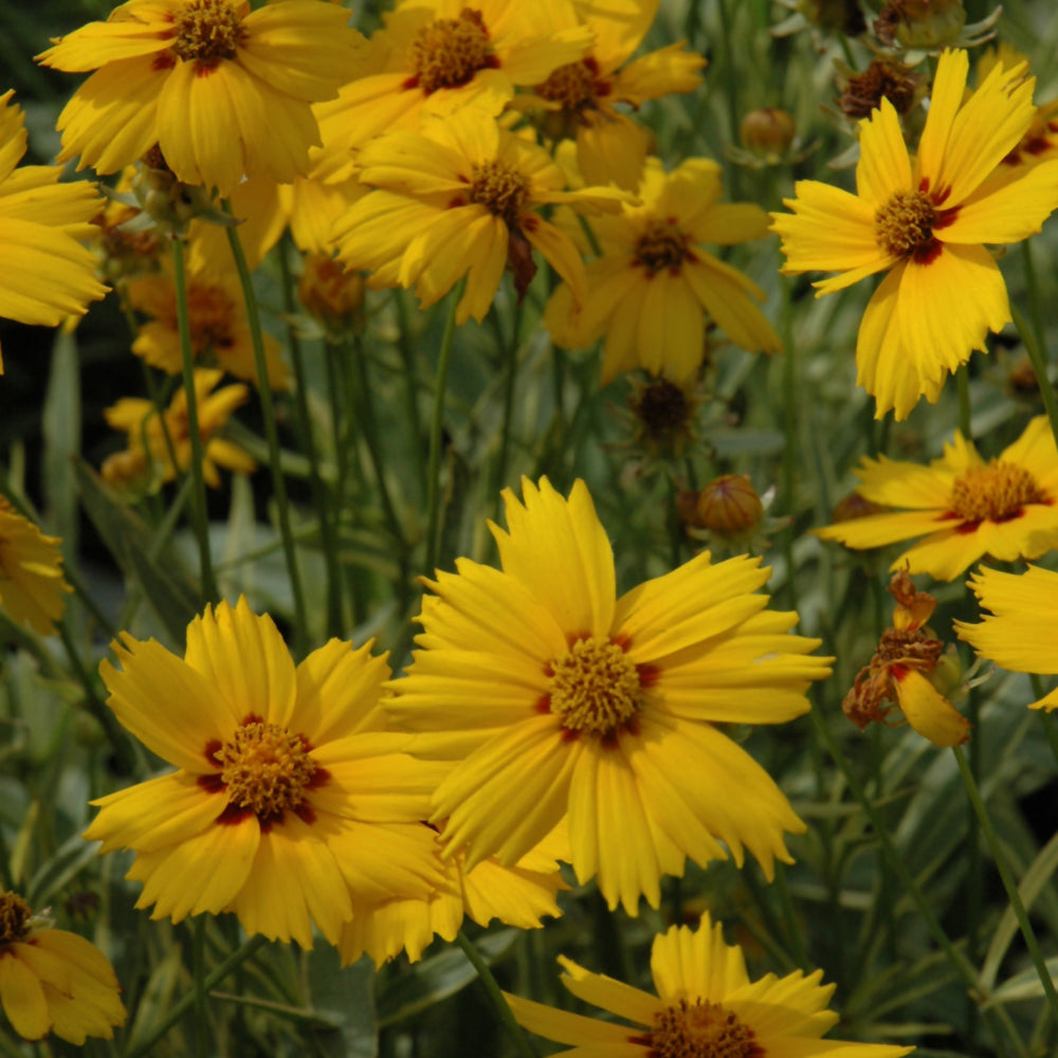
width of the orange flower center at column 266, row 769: 11 mm
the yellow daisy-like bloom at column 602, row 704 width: 49 mm
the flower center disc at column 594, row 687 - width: 11 mm
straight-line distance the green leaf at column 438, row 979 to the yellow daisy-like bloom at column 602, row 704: 92 mm
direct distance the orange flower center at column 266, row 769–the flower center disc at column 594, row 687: 42 mm
